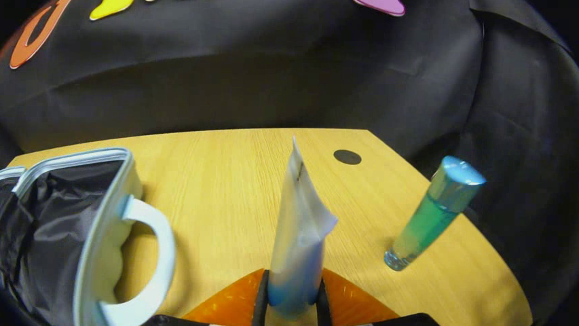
Give me the range from the camera to the wooden worktop @ (229, 183). (in inches) Spell it out.
Answer:
eleven inches
How distant is the wooden worktop @ (229, 183) from the teal bottle @ (430, 213)? (in inches) Spell it out.
Answer:
nine inches
camera to the teal bottle @ (430, 213) distance pls
(in inches) Spell it out.
Answer:
five inches
Taking 11 inches as the threshold, is the spot at pixel (311, 324) beyond it from the camera? (yes/no)
Answer:
no
Which sits in front relative to the camera, the spot at pixel (356, 147) or the spot at pixel (434, 276)?
Answer:
the spot at pixel (434, 276)
The spot at pixel (441, 195) or the spot at pixel (252, 94): which one is nearer the camera?
Answer:
the spot at pixel (441, 195)
Determine the distance from the spot at pixel (372, 182) to the spot at pixel (434, 276). (in inches) Spell it out.
Answer:
seven inches
does the camera sit more than 5.5 inches from the spot at pixel (144, 64)
(yes/no)
Answer:
yes
